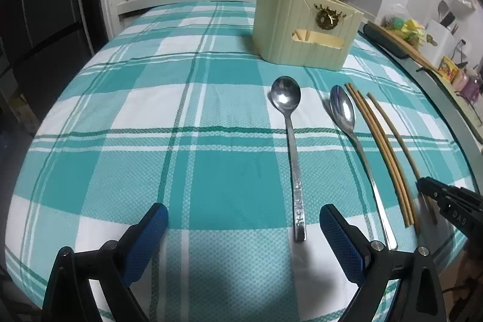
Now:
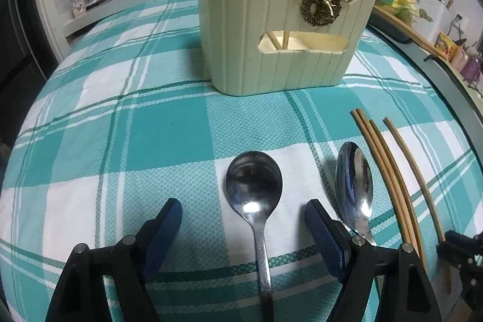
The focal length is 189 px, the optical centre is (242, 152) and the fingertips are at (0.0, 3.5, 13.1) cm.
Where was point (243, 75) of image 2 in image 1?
[281, 52]
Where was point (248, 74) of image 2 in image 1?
[284, 52]
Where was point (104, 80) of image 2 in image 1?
[179, 42]
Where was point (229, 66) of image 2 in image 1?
[274, 45]
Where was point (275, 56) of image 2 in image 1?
[300, 44]
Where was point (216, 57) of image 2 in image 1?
[267, 40]
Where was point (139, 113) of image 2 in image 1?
[214, 61]
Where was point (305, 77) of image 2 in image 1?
[316, 60]
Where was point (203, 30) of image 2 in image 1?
[257, 25]
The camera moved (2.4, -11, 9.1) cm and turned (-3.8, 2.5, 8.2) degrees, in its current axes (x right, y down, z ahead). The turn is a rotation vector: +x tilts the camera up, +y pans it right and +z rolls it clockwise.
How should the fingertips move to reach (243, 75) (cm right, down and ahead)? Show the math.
In image 1: (281, 52)
Lens distortion: too large to triangulate
Depth ≈ 15.2 cm
Right of the camera ≈ 0.1 cm
Down from the camera ≈ -6.6 cm
From the fingertips = (right, down, depth) - fingertips = (0.1, -6.6, 15.2) - (0.0, 3.5, 13.1) = (0.1, -10.1, 2.1) cm
Is that point where the fingertips would close? no
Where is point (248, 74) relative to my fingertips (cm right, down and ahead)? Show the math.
In image 1: (284, 52)
Lens distortion: too large to triangulate
Depth ≈ 15.2 cm
Right of the camera ≈ 0.6 cm
Down from the camera ≈ -6.7 cm
From the fingertips = (right, down, depth) - fingertips = (0.6, -6.7, 15.2) - (0.0, 3.5, 13.1) = (0.6, -10.2, 2.1) cm
Is that point where the fingertips would close? no
